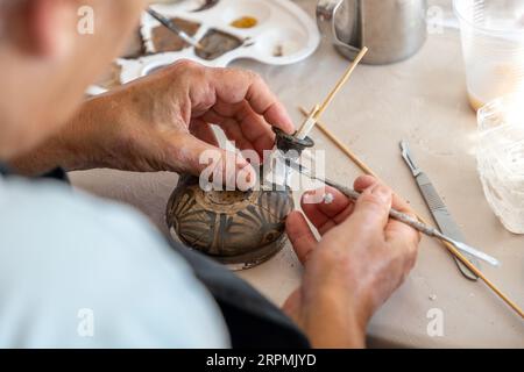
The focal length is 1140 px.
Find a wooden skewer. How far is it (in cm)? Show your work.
Pixel: (330, 98)
Edges: (298, 137), (367, 48)
Span in the image = √((367 − 298)² + (137 − 48)²) = 113 px
Physical span ≈ 8.5 cm
Depth = focal length × physical span / span in the image = 1140 × 8.5 / 113 = 85.8 cm
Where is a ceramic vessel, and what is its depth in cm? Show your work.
Pixel: (229, 222)
Edges: (167, 212), (283, 230)
Span in the image = √((283 − 167)² + (230 − 212)²) = 117 px
Physical span ≈ 8.5 cm
Depth = focal length × physical span / span in the image = 1140 × 8.5 / 117 = 82.8 cm
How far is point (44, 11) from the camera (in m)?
0.56
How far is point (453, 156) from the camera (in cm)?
89.7
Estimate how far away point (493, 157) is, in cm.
84.2
